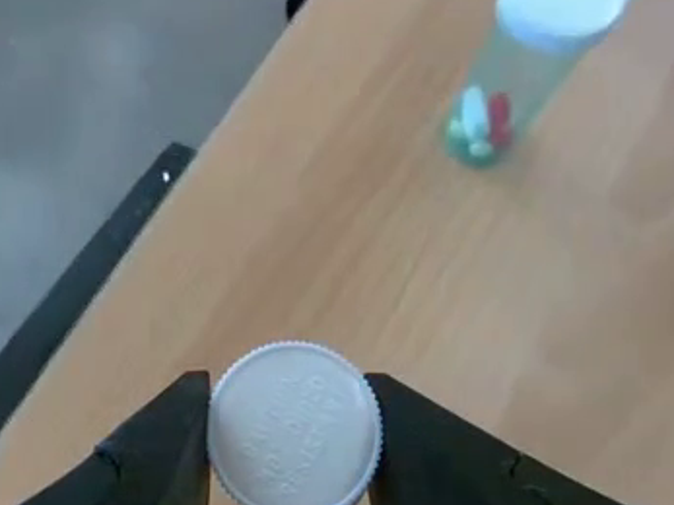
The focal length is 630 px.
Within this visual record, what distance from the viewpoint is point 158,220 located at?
0.18 m

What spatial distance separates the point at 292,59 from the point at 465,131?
59 mm

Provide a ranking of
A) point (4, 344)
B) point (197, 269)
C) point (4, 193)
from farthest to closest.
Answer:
point (4, 193), point (4, 344), point (197, 269)

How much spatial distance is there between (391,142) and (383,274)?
0.04 metres

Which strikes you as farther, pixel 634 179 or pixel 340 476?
pixel 634 179

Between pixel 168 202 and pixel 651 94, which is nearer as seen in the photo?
pixel 168 202

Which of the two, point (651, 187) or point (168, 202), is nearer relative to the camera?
point (168, 202)

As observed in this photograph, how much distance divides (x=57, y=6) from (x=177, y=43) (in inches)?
11.23

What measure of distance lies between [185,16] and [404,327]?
4.288 feet

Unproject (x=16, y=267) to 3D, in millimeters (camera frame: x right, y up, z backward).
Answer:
(-603, -25, -1114)

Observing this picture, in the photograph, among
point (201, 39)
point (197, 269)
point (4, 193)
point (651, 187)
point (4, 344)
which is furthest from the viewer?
point (201, 39)

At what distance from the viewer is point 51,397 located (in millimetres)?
163

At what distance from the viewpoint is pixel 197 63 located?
1.30 meters

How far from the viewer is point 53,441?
0.16 m

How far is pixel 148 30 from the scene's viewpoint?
1314 millimetres

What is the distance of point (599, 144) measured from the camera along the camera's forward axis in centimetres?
20.9

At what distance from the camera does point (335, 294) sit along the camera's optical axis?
0.18m

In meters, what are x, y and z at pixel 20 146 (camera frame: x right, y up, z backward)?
(-0.633, 0.215, -1.196)

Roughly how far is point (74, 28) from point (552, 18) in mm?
1364

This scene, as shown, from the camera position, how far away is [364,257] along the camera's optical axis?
0.619ft

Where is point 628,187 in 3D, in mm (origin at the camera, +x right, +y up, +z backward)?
(86, 19, -206)

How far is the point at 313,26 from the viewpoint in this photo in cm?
21.2
